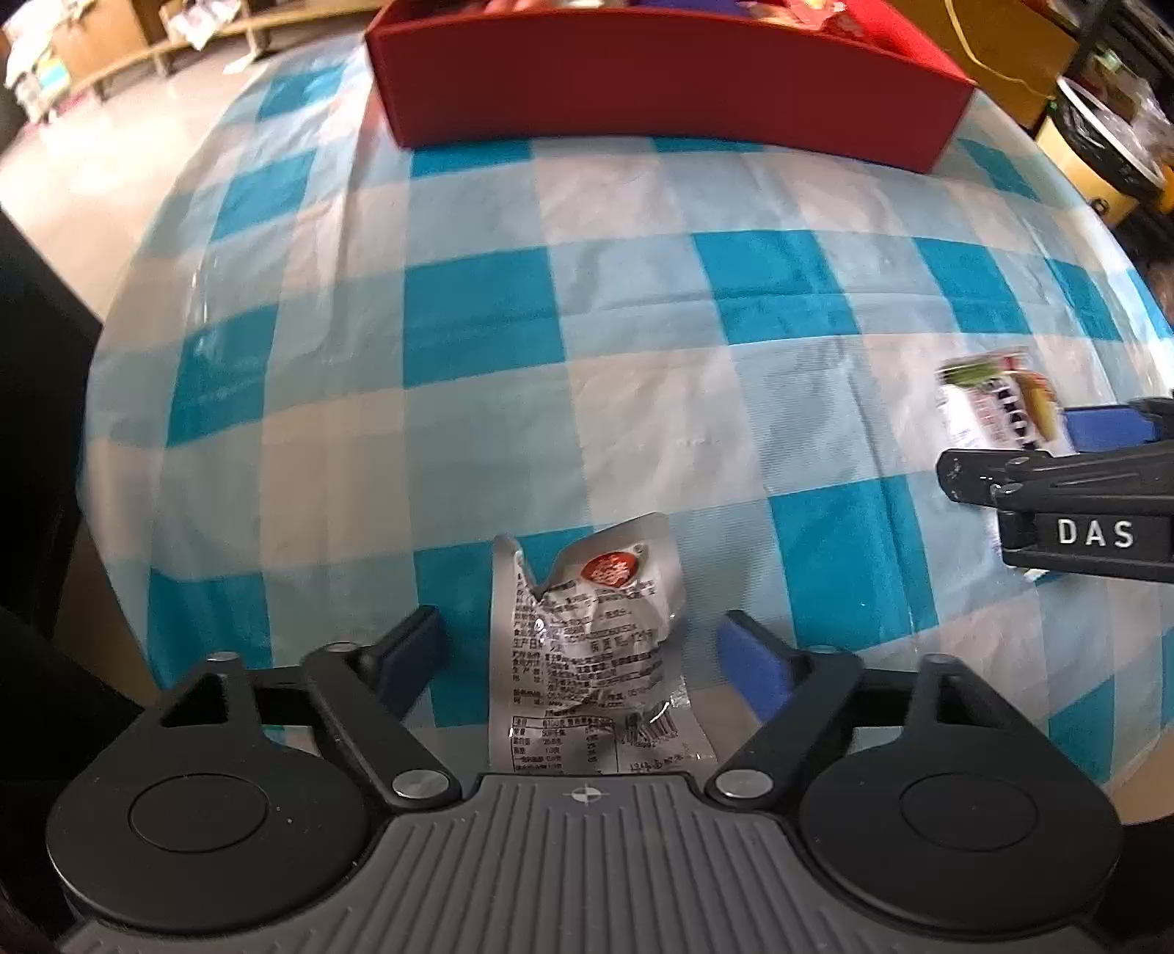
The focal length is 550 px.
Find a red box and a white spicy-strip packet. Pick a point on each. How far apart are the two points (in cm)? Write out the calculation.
Red box: pixel (613, 71), depth ≈ 18.1 cm
White spicy-strip packet: pixel (588, 693), depth ≈ 13.8 cm
Difference across the image ≈ 23.2 cm
Depth difference = 18.1 - 13.8 = 4.3 cm
Total distance = √(difference across the image² + depth difference²) = √(23.2² + 4.3²) = 23.6 cm
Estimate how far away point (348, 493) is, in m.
0.166
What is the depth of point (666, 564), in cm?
15.3
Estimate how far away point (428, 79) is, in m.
0.176
